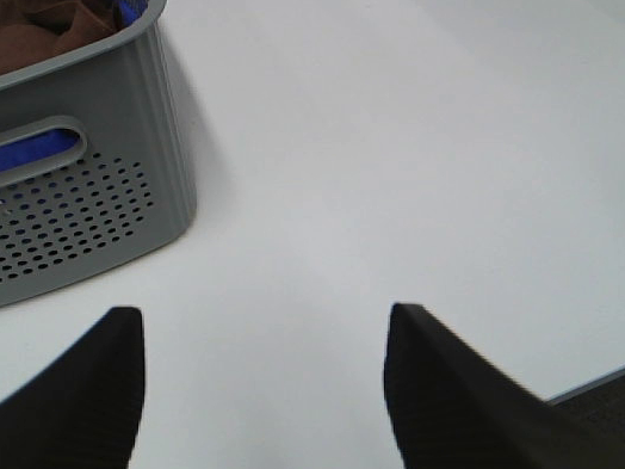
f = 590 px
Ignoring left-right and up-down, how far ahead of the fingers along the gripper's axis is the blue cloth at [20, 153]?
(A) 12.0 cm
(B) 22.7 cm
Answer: (B)
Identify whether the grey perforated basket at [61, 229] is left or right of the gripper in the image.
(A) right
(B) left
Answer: (B)
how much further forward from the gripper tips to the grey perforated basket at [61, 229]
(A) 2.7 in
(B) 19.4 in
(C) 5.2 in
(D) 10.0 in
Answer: (D)
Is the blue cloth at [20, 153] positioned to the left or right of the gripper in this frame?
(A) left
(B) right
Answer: (A)
